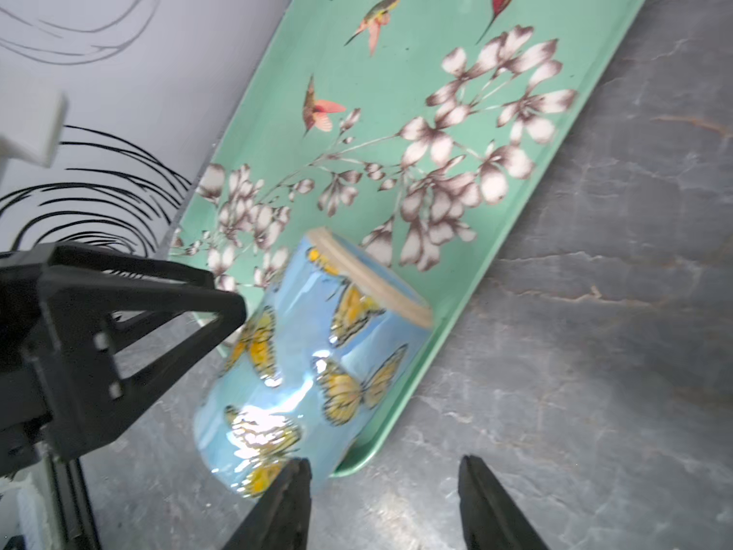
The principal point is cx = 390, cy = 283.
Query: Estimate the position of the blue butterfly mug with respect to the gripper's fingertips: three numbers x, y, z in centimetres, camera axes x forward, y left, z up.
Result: (4.3, 2.0, 3.2)
